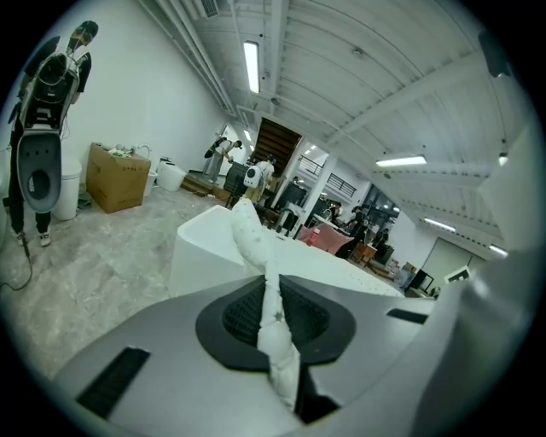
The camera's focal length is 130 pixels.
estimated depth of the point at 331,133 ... 2.9 m
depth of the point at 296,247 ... 1.2 m
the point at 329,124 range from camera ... 2.2 m
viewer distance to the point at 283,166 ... 4.3 m
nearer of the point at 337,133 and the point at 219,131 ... The point at 337,133
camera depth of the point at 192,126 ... 2.5 m
